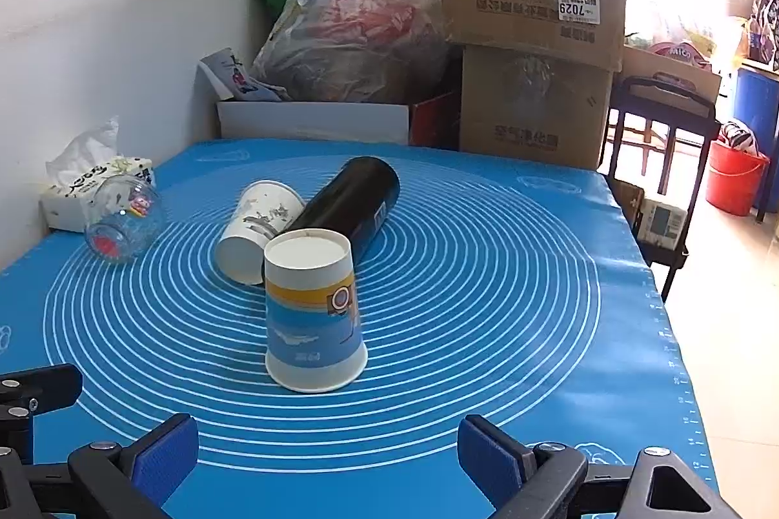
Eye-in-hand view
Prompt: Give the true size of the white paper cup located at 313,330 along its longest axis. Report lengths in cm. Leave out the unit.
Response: 10.0

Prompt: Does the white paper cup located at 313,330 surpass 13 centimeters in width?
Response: no

